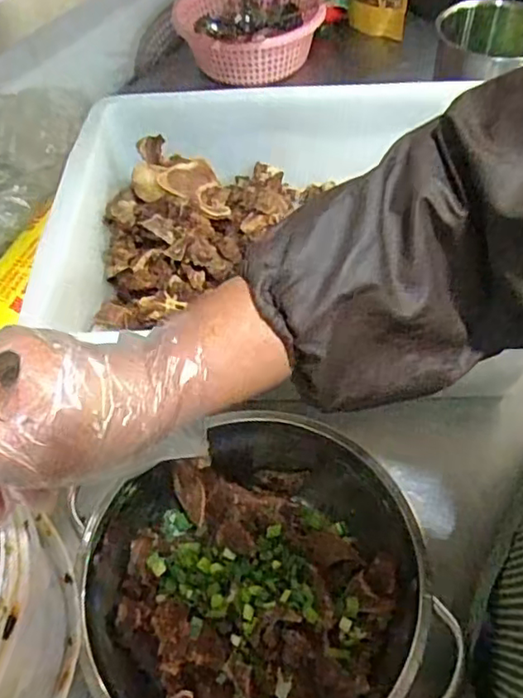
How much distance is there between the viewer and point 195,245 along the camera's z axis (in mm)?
654

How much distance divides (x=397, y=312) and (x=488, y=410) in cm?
37.3

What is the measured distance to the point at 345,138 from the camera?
78.9cm

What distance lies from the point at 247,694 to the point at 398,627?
12.4cm

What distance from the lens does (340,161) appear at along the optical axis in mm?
823

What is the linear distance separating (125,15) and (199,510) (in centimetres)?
93.5

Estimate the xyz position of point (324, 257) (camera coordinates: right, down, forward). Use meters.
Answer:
(0.031, -0.045, 0.290)

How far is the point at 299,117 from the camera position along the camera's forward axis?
76.6cm

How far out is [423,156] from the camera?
0.295 m

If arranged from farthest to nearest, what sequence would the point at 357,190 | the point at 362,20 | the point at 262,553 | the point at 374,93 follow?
the point at 362,20, the point at 374,93, the point at 262,553, the point at 357,190

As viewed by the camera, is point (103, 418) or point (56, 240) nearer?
point (103, 418)

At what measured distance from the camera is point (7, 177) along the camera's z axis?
0.752 meters

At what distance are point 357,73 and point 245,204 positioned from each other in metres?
0.519

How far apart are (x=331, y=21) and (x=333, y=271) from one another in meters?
0.979

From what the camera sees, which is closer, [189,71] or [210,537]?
[210,537]

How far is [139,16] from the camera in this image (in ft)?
3.520

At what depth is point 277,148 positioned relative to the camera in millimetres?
815

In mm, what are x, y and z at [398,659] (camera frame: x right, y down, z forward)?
(103, 231, 451)

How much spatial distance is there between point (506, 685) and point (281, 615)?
158mm

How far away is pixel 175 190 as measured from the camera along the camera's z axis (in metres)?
0.694

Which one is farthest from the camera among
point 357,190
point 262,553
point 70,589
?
point 262,553

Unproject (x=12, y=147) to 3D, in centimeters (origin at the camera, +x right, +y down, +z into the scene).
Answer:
(-31.2, -25.3, 74.7)

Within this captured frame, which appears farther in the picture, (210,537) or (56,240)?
(56,240)
